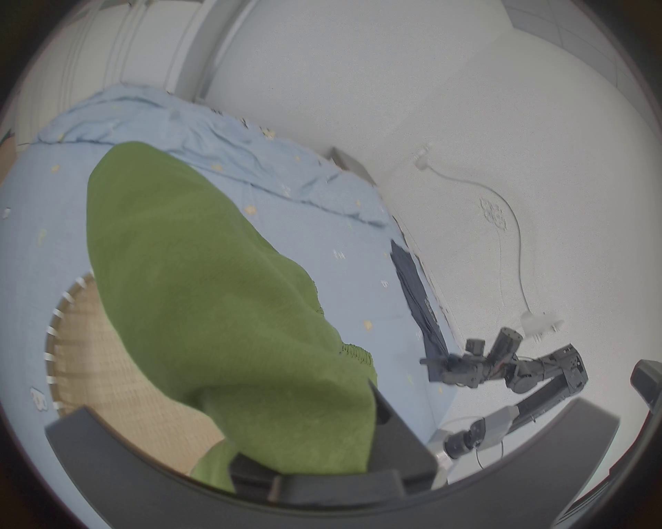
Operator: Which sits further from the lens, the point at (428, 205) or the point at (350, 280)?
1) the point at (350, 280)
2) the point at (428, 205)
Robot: 2
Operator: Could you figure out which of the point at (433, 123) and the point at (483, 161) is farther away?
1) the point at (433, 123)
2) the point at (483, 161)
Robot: 1
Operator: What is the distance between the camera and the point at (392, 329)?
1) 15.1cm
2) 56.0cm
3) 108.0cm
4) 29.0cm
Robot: 2
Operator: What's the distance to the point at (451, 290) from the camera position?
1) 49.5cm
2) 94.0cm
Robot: 2
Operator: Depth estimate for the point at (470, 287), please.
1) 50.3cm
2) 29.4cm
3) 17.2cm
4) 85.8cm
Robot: 4
